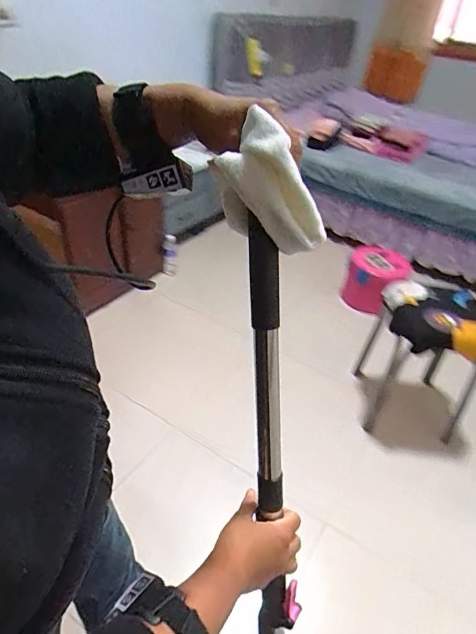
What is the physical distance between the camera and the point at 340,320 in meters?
1.977

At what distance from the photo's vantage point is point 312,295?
2.013m

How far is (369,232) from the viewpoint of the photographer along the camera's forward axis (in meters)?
2.545

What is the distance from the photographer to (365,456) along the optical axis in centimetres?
163.6

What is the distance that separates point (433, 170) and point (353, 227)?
0.524m

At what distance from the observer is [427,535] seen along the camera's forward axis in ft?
4.701

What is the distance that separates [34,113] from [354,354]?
167.8cm

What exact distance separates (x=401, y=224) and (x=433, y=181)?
0.883 ft

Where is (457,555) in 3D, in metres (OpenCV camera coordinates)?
(0.715, 0.776, 1.371)

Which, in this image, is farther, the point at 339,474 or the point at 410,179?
the point at 410,179

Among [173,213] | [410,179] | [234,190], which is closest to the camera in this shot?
[234,190]

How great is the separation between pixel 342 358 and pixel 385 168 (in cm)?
123.5

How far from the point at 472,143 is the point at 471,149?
3.8 cm

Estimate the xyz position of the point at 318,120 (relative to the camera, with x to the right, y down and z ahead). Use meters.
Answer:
(0.507, -1.241, 2.667)

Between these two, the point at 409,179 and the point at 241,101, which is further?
the point at 409,179

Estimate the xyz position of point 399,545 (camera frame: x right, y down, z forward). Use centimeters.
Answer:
(54.9, 77.6, 142.9)

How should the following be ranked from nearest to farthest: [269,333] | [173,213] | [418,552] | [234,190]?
1. [234,190]
2. [269,333]
3. [173,213]
4. [418,552]

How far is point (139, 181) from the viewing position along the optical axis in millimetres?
419

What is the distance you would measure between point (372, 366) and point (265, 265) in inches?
57.38

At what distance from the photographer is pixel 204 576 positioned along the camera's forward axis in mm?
380

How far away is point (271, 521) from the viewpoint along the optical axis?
45.0cm

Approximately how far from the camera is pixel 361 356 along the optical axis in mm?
1844
